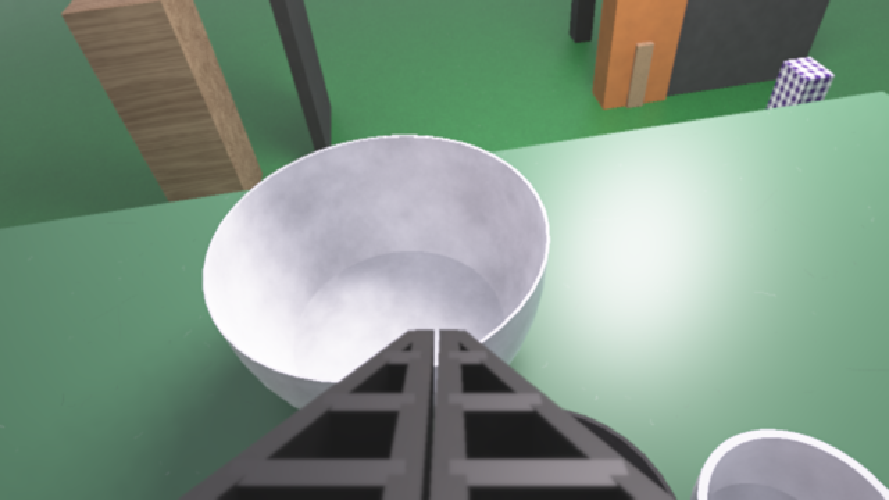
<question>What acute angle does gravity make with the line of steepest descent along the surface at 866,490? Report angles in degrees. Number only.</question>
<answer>1</answer>
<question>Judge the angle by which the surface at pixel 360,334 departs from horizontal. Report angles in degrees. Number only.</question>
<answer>0</answer>
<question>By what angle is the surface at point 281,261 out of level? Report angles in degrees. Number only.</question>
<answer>71</answer>
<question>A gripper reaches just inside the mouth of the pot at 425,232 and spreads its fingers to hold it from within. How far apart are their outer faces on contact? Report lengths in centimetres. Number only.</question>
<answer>25</answer>
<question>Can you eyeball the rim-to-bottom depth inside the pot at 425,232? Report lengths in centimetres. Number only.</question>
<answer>11</answer>
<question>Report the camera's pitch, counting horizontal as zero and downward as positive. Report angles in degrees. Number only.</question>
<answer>45</answer>
